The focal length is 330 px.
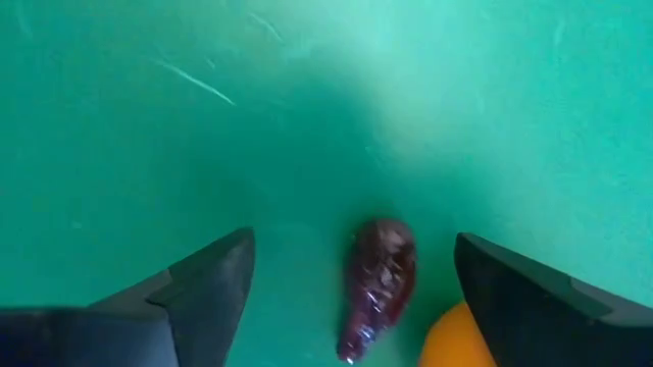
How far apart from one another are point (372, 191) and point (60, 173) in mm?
108

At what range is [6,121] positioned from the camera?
109 millimetres

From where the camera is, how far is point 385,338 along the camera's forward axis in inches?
5.09

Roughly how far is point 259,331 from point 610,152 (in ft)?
0.464

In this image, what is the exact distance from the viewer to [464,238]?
102 millimetres

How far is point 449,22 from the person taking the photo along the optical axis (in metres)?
0.102

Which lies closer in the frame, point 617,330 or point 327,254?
point 617,330

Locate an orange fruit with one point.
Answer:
(460, 342)

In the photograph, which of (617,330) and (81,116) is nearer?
(617,330)

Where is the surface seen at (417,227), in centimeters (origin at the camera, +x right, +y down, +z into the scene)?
(3.2, 1.5, 11.8)

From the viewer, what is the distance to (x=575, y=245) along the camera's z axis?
0.120m

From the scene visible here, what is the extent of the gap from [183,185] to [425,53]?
0.301 feet

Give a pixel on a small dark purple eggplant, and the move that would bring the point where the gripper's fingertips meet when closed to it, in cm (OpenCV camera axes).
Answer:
[378, 280], offset (0.5, 1.2, -0.5)

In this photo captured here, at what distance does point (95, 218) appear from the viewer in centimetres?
11.7

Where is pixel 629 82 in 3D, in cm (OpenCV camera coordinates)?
(9.7, -3.3, 10.6)

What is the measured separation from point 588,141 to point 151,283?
0.135 meters

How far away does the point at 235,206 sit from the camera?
116 mm

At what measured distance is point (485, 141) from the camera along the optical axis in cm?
11.1

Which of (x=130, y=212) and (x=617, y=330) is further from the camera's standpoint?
(x=130, y=212)
